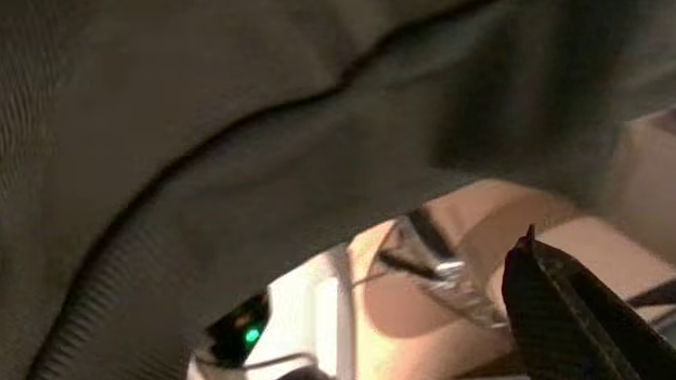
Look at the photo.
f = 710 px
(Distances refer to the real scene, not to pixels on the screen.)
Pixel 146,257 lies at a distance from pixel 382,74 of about 68 mm.
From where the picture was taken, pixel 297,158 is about 174 mm away.
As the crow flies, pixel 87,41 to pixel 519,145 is 124 mm.
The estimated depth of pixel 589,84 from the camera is 187 mm.
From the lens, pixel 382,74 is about 169 mm away.
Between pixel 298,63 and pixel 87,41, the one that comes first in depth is pixel 87,41.
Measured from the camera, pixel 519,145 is 202 mm away.
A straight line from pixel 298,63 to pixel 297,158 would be 28 mm long.
